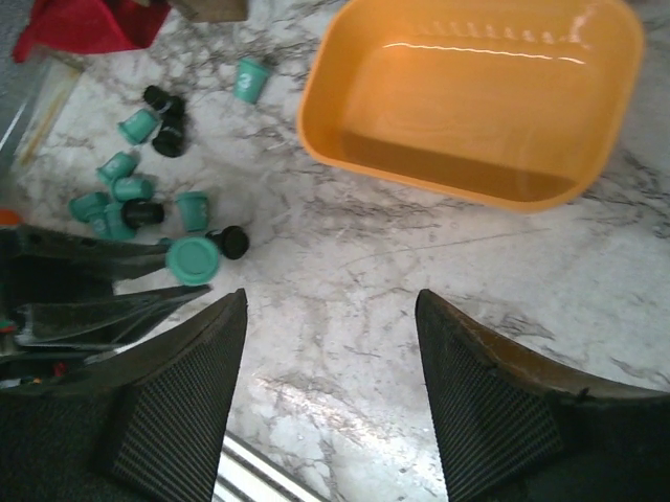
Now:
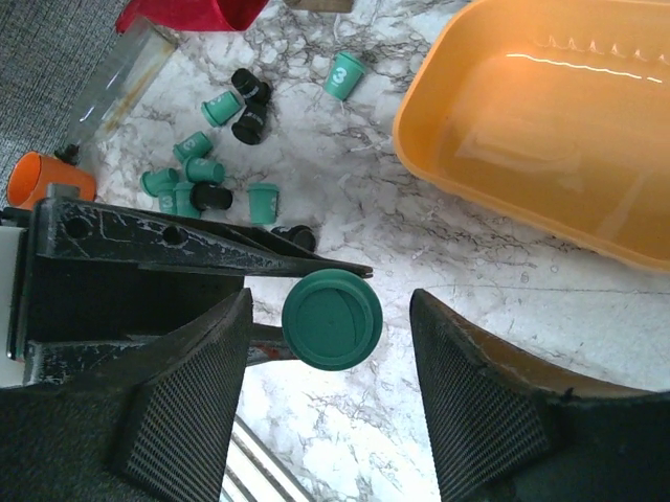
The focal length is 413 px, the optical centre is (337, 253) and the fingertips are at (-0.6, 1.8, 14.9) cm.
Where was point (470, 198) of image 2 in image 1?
[376, 176]
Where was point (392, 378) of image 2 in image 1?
[335, 347]
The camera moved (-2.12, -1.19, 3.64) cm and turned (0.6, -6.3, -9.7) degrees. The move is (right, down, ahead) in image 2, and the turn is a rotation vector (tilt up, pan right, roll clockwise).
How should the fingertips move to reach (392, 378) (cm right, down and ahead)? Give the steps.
Same point in image 1: (335, 347)
Lens distortion: small
Corrected for the turn = (335, 347) rotated by (-0.6, 6.3, 9.7) degrees = (364, 354)
Parallax in x = 364 − 392 = -28 px
Pixels from centre = 364 − 337 = 27 px
Depth = (focal length × move right − pixels from centre × move ahead) ÷ parallax = (413 × (-2.12) − 27 × 3.64) ÷ (-28) = (-875.56 − 98.28) ÷ (-28) = -973.84 ÷ (-28) = 34.8 cm
Right of the camera = (x − centre x) × depth ÷ focal length = (392 − 337) × 34.8 ÷ 413 = 4.6 cm
Down from the camera = (y − centre y) × depth ÷ focal length = (378 − 253) × 34.8 ÷ 413 = 10.5 cm
From the fingertips = (right, down, depth) − fingertips = (4.6, 10.5, 34.8) − (-0.6, 1.8, 14.9) = (5.2, 8.7, 19.9) cm
Between the fingers? no
